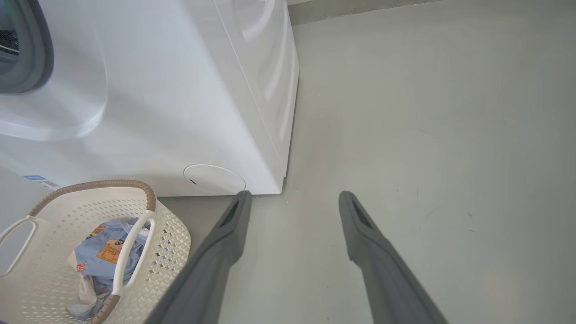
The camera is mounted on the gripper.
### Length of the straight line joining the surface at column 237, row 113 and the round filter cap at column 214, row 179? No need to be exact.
17 centimeters

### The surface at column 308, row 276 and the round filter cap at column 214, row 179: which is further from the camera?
the round filter cap at column 214, row 179

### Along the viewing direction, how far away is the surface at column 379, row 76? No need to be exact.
54 centimeters

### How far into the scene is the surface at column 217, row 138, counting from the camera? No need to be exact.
29 centimeters

